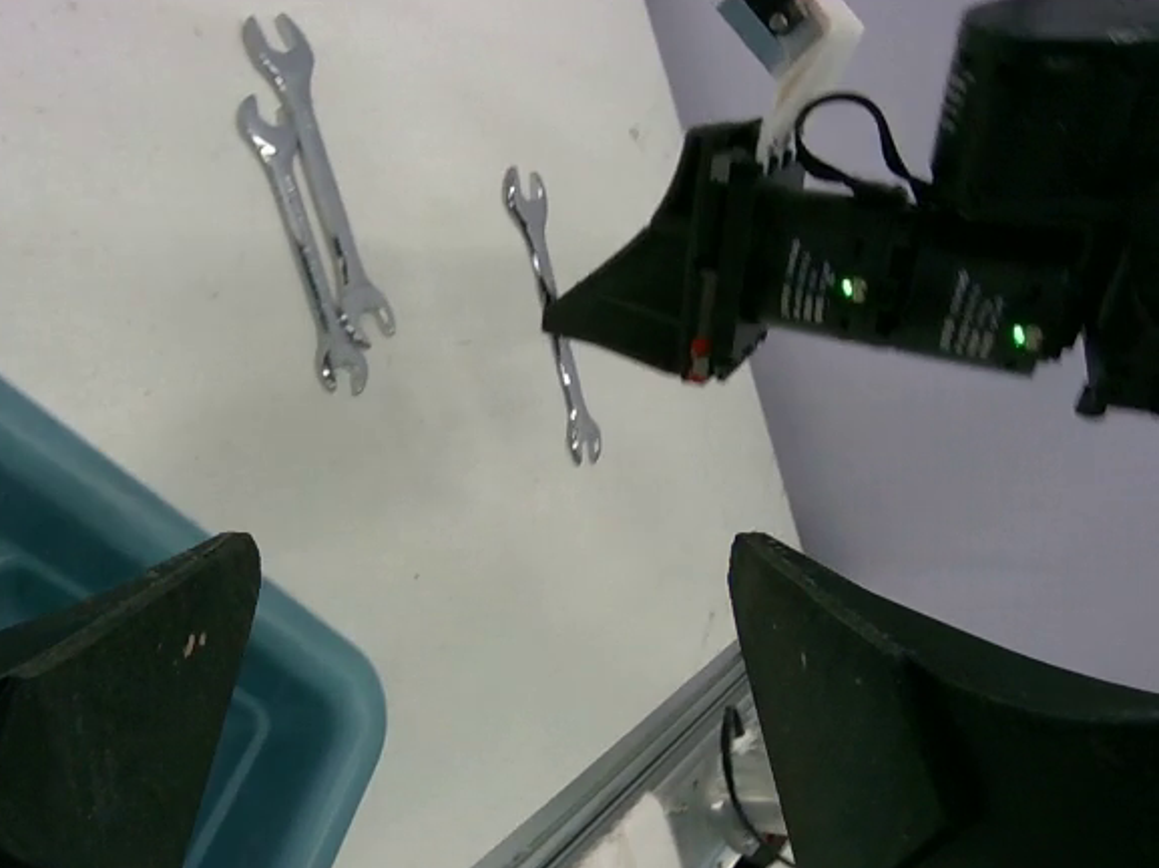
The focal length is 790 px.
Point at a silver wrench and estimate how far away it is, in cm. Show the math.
Location: (290, 65)
Endpoints: (279, 50), (383, 335)
Span in the image = sqrt((383 - 279)^2 + (335 - 50)^2) = 303 px
Actual span: about 16.0 cm
Depth = focal length * actual span / span in the image = 790 * 16.0 / 303 = 41.7 cm
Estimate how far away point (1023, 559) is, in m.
0.700
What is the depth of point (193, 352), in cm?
34.7
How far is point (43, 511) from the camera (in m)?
0.219
